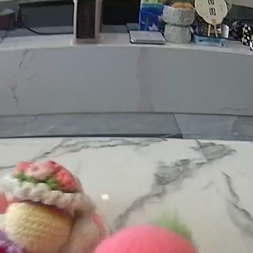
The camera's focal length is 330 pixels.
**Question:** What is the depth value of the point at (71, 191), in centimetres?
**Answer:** 22.8 centimetres

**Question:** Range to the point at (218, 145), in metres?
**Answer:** 0.437 metres

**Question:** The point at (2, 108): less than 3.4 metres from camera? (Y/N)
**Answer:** Y

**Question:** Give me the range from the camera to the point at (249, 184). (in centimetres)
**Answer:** 35.8 centimetres

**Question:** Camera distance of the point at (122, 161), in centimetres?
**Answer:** 39.4 centimetres

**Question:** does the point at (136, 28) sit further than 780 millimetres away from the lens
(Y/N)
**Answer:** Y

